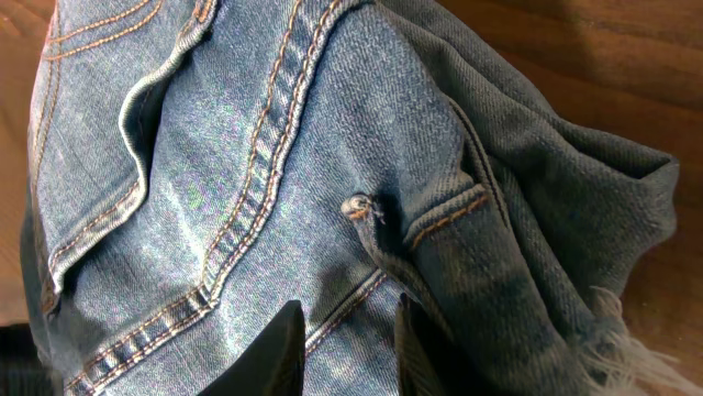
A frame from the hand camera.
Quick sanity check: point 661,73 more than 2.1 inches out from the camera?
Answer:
Yes
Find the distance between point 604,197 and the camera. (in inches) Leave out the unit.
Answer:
3.4
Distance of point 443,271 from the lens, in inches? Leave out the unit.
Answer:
3.3
